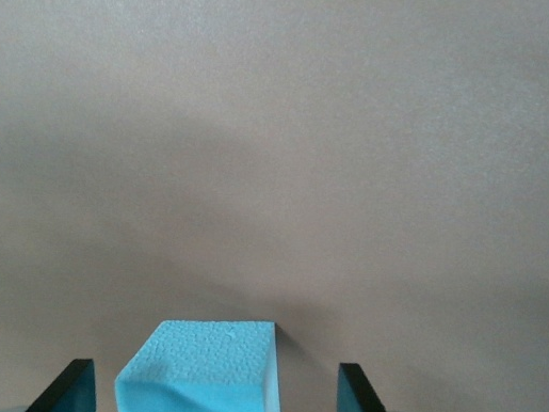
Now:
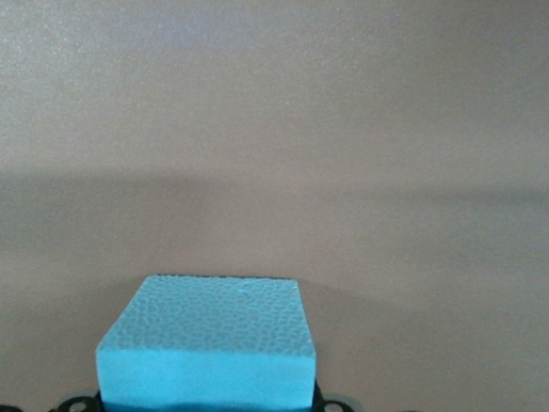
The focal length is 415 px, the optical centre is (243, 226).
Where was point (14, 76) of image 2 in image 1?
[379, 169]
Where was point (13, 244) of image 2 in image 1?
[303, 283]
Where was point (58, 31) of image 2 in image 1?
[431, 154]
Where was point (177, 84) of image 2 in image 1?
[500, 229]
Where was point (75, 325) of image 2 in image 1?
[314, 360]
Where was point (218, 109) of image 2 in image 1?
[520, 260]
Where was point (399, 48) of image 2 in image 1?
out of view
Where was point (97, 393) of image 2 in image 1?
on the gripper
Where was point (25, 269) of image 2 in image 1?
[301, 304]
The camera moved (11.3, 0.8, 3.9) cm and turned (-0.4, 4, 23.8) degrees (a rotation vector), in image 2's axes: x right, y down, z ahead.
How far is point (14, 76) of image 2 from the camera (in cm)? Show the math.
In image 1: (379, 169)
Lens distortion: small
Without the rotation = (379, 169) rotated by (0.4, -4, -23.8) degrees = (314, 124)
Shift in x = 314 - 14 = 300 px
Pixels from centre = 314 - 243 = 71 px
Depth = (focal length * move right - pixels from centre * move ahead) / shift = (415 * 11.3 - 71 * 3.9) / 300 = (4689.5 - 276.9) / 300 = 4412.6 / 300 = 14.7 cm
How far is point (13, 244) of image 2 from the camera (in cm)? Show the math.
In image 1: (303, 283)
Lens distortion: small
Without the rotation = (303, 283) rotated by (0.4, -4, -23.8) degrees = (292, 257)
Shift in x = 292 - 13 = 279 px
Pixels from centre = 292 - 243 = 49 px
Depth = (focal length * move right - pixels from centre * move ahead) / shift = (415 * 11.3 - 49 * 3.9) / 279 = (4689.5 - 191.1) / 279 = 4498.4 / 279 = 16.1 cm
